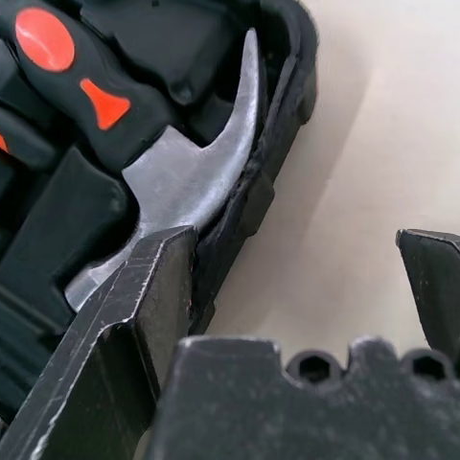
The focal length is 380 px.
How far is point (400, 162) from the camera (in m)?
0.13
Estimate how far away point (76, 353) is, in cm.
5.6
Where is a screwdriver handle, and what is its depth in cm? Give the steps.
Location: (71, 67)
Opposite edges: (55, 104), (110, 49)
Size in the image = √((110 − 55)² + (104 − 49)²) = 78 px
Actual size ≈ 2.7 cm
Distance = focal length × actual size ÷ size in the image = 380 × 2.7 ÷ 78 = 13.2 cm
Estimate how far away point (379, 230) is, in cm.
12.3
